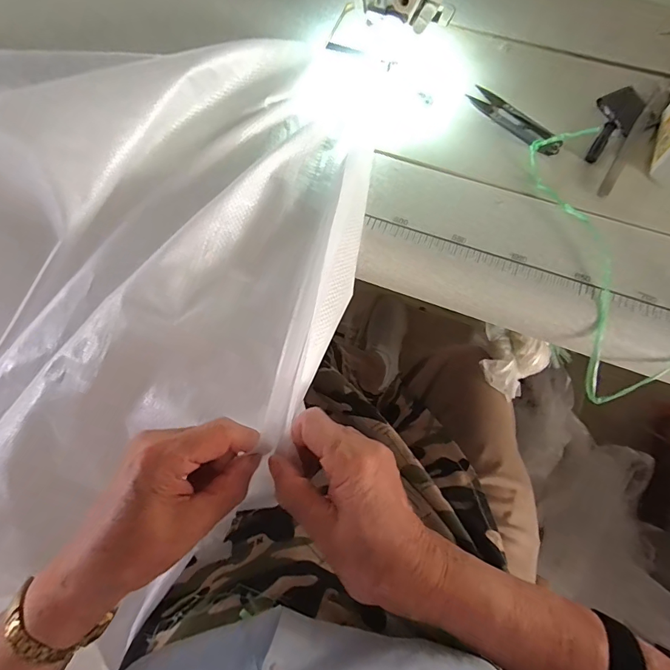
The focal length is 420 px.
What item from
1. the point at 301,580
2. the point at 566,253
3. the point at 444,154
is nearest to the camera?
the point at 301,580

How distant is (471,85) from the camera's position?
39.3 centimetres

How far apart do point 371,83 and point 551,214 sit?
0.196 metres

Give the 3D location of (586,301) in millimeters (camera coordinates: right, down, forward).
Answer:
(194, -26, 322)

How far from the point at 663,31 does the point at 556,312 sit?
32.9cm

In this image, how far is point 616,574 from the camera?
68.8cm

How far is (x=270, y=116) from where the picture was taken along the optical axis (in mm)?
354

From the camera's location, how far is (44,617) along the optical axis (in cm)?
21.8

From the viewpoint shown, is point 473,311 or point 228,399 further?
point 473,311

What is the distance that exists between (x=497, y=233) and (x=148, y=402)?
306 mm

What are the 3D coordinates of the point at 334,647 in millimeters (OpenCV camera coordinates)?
(0, 178, 237)

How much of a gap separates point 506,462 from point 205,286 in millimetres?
360

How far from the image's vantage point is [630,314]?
1.048 feet

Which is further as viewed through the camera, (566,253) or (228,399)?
(566,253)

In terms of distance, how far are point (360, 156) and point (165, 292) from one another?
196 mm

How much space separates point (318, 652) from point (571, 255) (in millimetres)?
329

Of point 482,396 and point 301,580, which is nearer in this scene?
point 301,580

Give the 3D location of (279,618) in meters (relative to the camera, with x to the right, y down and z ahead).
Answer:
(-0.033, 0.169, 0.249)

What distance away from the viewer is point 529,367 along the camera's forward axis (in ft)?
1.642

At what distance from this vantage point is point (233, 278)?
1.047ft

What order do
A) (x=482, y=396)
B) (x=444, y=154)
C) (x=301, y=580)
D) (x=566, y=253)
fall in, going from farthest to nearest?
(x=482, y=396), (x=444, y=154), (x=566, y=253), (x=301, y=580)

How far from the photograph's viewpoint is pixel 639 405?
0.895 m

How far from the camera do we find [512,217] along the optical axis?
0.348m
